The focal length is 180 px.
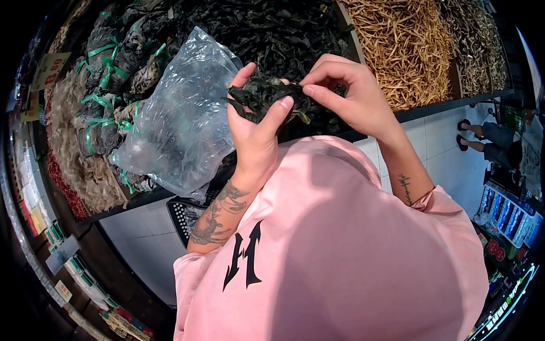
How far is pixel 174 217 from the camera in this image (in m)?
0.99

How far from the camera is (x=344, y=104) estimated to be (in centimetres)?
17.9

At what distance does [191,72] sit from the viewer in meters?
0.24

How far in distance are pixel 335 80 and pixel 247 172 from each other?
0.18 meters

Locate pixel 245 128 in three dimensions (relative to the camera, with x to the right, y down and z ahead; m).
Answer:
(-0.034, -0.051, 0.218)

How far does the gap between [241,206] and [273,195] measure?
5.6 cm

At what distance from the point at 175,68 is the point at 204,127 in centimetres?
12.0

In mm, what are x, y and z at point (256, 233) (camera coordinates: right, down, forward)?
(-20, 77, 212)

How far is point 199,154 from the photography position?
32.5 centimetres

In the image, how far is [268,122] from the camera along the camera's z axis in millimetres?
200

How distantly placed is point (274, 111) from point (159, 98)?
0.708 feet

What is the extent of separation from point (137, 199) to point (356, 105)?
2.188ft

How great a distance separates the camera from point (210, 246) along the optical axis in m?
0.31

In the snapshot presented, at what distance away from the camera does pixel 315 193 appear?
23.2 centimetres

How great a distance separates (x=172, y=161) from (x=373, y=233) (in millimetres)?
415

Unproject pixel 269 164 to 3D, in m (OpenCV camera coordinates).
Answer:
(-0.005, -0.008, 0.242)

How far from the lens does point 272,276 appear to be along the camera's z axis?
6.23 inches

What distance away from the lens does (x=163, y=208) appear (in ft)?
5.32
